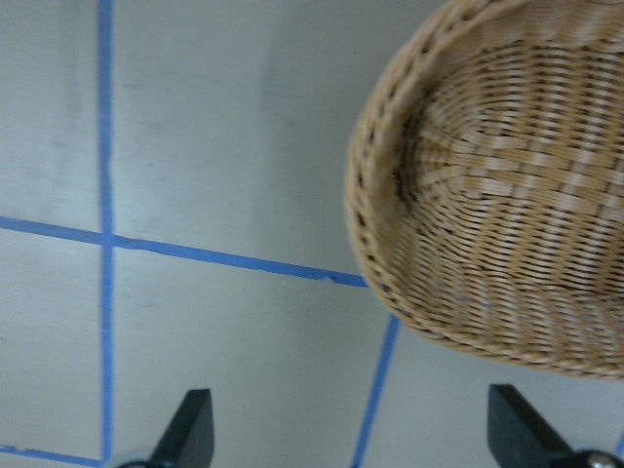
Which is at a greater distance from the camera, pixel [524, 287] or pixel [522, 15]?
Answer:
pixel [524, 287]
Which is at a greater distance from the camera, pixel [217, 363] or pixel [479, 196]?
Answer:
pixel [217, 363]
Which is at a greater distance from the camera, pixel [463, 367] or pixel [163, 157]?
Answer:
pixel [463, 367]
Quick one: depth of pixel [244, 215], in millimetres? Digits only.
Answer:
341
Report the point-to-point distance between pixel [524, 287] and pixel [522, 15]. Give it in millimetres. Digits only.
Answer:
189
